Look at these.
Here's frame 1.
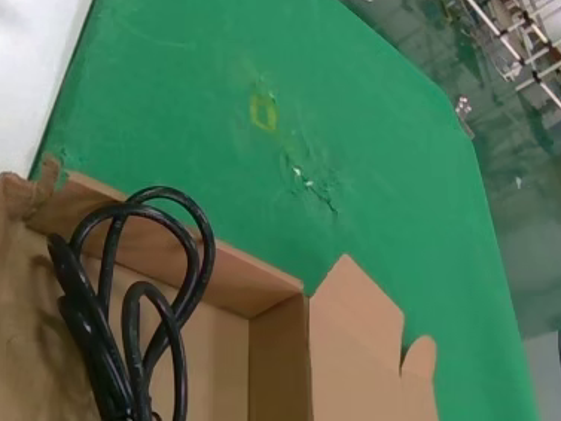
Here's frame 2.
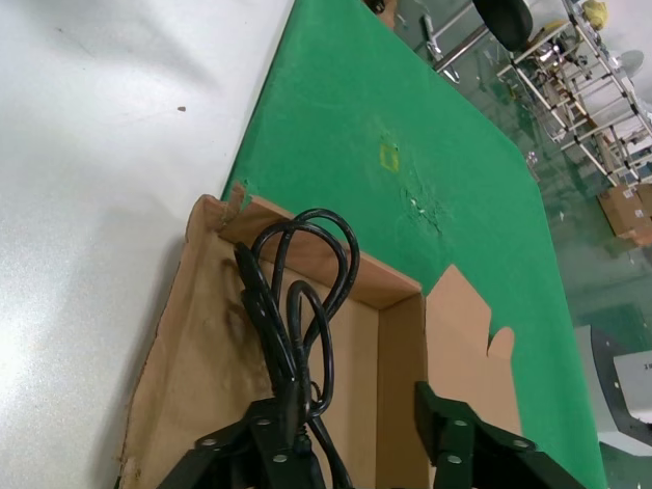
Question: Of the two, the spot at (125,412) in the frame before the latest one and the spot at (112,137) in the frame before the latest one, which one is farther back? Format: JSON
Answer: {"value": "spot at (112,137) in the frame before the latest one"}

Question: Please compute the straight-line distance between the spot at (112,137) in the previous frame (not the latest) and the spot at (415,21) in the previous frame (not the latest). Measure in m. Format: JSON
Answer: {"value_m": 3.71}

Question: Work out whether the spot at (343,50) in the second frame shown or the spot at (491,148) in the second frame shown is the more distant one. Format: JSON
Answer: {"value": "spot at (491,148) in the second frame shown"}

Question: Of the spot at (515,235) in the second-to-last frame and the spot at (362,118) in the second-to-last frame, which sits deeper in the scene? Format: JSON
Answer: {"value": "spot at (515,235) in the second-to-last frame"}

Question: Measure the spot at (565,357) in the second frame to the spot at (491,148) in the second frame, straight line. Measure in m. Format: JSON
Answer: {"value_m": 0.38}

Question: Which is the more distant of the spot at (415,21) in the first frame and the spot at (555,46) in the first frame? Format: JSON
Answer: {"value": "spot at (555,46) in the first frame"}

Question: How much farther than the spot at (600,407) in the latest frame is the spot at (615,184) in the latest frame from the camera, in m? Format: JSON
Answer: {"value_m": 2.79}

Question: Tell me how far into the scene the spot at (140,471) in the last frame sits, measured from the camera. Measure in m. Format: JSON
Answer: {"value_m": 0.19}

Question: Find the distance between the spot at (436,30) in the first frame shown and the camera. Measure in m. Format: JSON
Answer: {"value_m": 3.98}

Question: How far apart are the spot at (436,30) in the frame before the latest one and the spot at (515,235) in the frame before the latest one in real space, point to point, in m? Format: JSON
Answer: {"value_m": 1.51}

